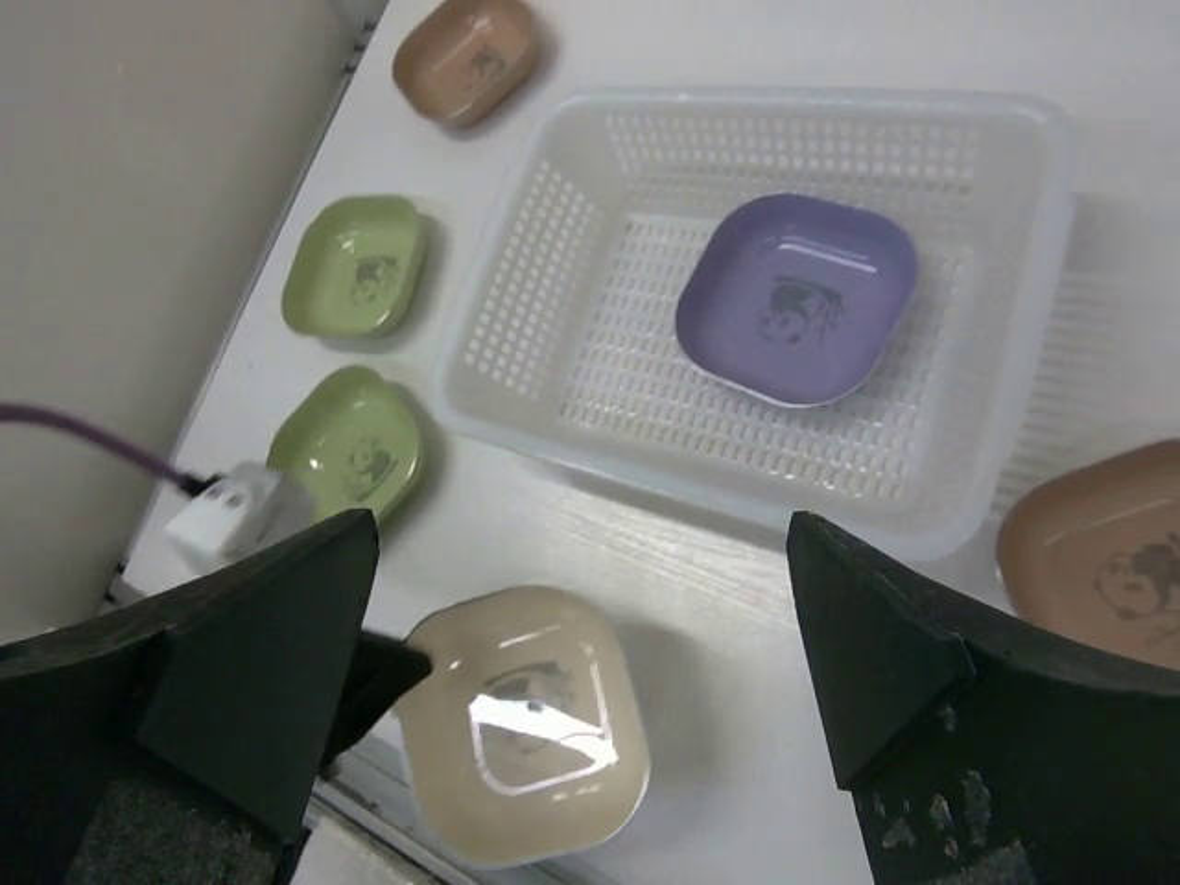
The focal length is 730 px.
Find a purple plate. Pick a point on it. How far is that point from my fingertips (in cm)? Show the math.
Where the fingertips would meet: pixel (577, 530), depth ≈ 14.9 cm
Purple plate: pixel (801, 284), depth ≈ 50.3 cm
Ahead = object depth - fingertip depth = 50.3 - 14.9 = 35.4 cm
Right of the fingertips ≈ 14.1 cm
Down from the fingertips ≈ -12.5 cm
Distance = sqrt(ahead^2 + right^2 + down^2) = sqrt(35.4^2 + 14.1^2 + (-12.5)^2) = 40.1 cm
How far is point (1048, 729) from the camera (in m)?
0.06
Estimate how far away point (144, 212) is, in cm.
70.9
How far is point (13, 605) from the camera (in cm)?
69.1
